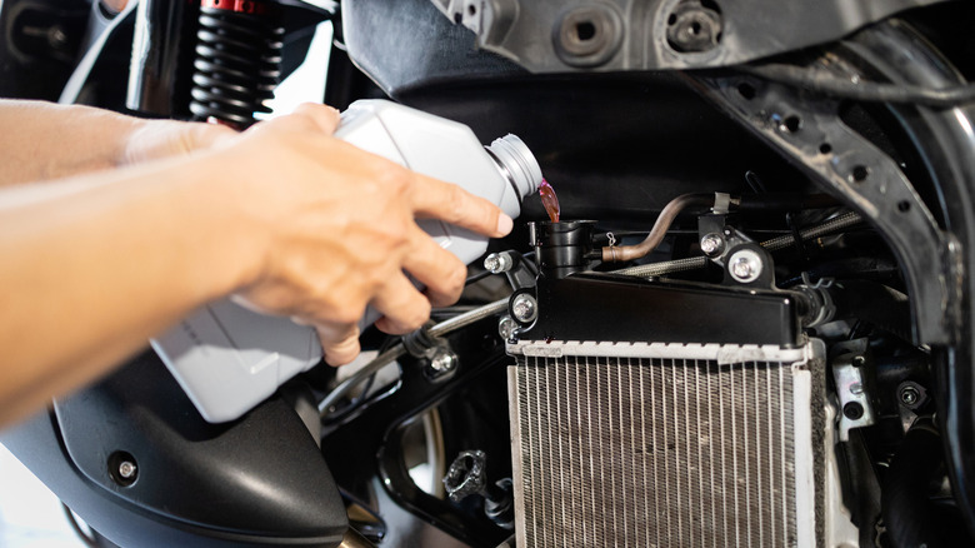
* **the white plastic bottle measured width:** 104 millimetres
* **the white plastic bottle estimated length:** 230 millimetres
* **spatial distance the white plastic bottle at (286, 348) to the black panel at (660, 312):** 209 millimetres
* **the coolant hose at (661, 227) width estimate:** 11 millimetres
